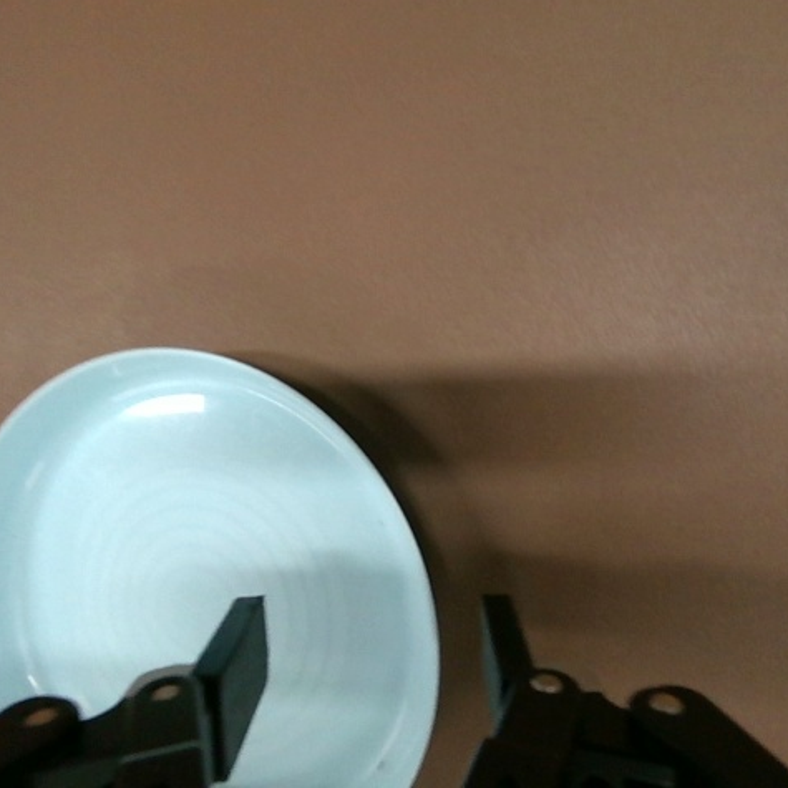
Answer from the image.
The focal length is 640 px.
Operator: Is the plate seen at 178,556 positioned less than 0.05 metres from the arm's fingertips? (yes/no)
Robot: No
